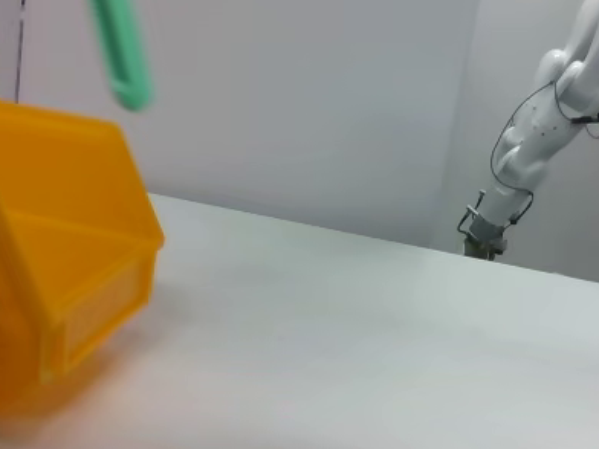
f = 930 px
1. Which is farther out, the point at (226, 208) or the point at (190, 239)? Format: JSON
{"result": "point at (226, 208)"}
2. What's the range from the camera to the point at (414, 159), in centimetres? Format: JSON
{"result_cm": 83.7}
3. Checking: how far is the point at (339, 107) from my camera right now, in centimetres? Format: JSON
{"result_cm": 83.1}
